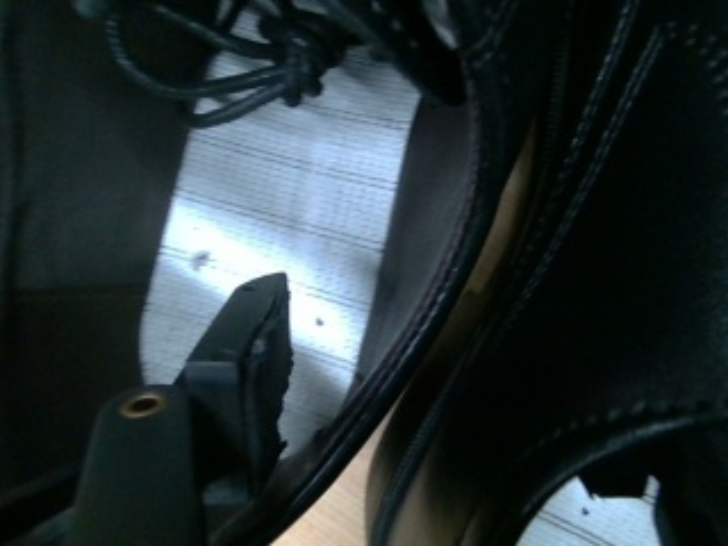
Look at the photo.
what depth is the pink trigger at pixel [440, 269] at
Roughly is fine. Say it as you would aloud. Not in view
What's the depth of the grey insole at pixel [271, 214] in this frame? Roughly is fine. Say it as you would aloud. Six inches
